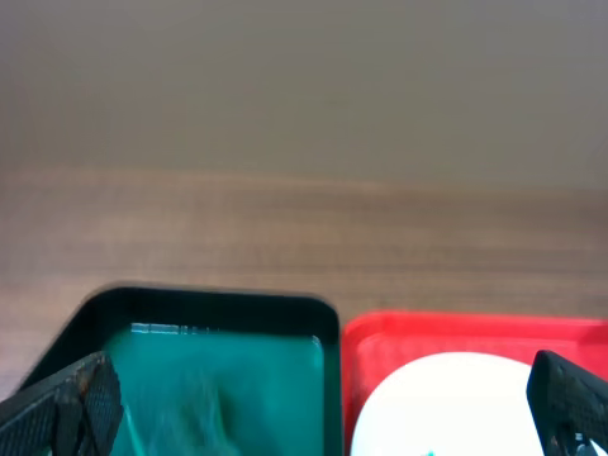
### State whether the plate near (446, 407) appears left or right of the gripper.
right

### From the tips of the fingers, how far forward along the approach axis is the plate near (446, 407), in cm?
about 12.6 centimeters

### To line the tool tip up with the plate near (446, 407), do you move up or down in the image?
down

